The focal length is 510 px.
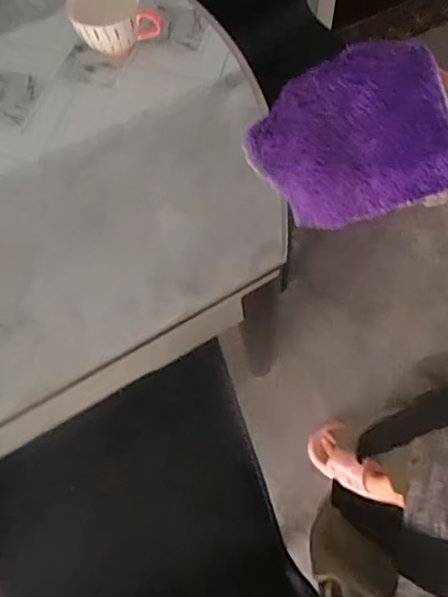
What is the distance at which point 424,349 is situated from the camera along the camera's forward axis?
1343 mm

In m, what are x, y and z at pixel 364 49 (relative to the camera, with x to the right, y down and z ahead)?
(0.110, -0.195, 0.363)

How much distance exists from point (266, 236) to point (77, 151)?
293 mm

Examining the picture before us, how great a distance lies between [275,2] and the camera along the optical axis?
1151mm

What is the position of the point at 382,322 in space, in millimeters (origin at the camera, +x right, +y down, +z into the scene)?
(412, 51, 1347)

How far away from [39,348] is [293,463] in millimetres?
793

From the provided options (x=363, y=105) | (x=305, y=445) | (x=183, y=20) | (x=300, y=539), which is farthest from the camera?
(x=305, y=445)

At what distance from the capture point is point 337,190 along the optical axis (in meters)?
0.414

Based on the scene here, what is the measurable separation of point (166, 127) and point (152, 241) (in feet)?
0.548

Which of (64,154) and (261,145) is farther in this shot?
(64,154)

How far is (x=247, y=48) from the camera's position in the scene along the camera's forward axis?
4.171ft

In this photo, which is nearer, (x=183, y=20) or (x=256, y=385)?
(x=183, y=20)

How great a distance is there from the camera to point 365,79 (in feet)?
1.210

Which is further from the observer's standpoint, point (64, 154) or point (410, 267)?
point (410, 267)

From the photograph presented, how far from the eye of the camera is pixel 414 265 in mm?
1324

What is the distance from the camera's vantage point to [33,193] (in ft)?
2.220

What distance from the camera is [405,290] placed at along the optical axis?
4.402ft

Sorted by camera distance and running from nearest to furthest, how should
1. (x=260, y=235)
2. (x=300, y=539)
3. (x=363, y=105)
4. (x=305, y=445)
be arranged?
(x=363, y=105) → (x=260, y=235) → (x=300, y=539) → (x=305, y=445)

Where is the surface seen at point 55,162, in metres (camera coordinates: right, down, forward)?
(-0.231, -0.190, 0.688)

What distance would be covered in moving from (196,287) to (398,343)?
0.882 m

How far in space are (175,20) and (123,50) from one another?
0.100 m

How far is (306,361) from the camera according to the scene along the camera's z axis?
1.333 meters

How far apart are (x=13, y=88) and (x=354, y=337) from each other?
98.5 cm
